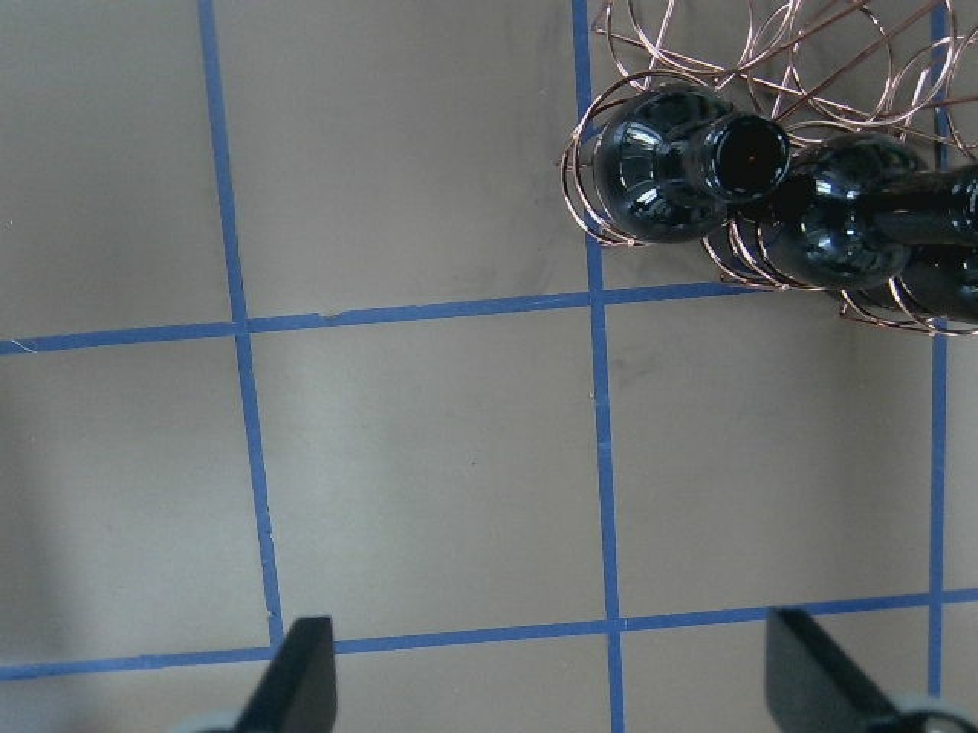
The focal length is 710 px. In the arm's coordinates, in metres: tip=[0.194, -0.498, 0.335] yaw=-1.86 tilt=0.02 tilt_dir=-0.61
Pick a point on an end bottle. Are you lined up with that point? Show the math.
End bottle: at (659, 162)
Where the gripper would land: (508, 414)
Gap right in the image ≈ 0.062 m
Gap up in the image ≈ 0.133 m
Image right, in the arm's axes = (cos(yaw), sin(yaw)) = (cos(-1.86), sin(-1.86)) = (-0.285, -0.958)
Image up, in the arm's axes = (-sin(yaw), cos(yaw)) = (0.958, -0.285)
Move = gap right × image right + gap up × image up = 0.062 × (-0.285, -0.958) + 0.133 × (0.958, -0.285) = (0.110, -0.097) m
Target = tip + move = (0.194, -0.498) + (0.110, -0.097) = (0.304, -0.595) m
Distance to move = √(0.110² + (-0.097)²) = 0.147 m
Lined up (within 0.02 m)? 0.147 ≥ 0.02, so no
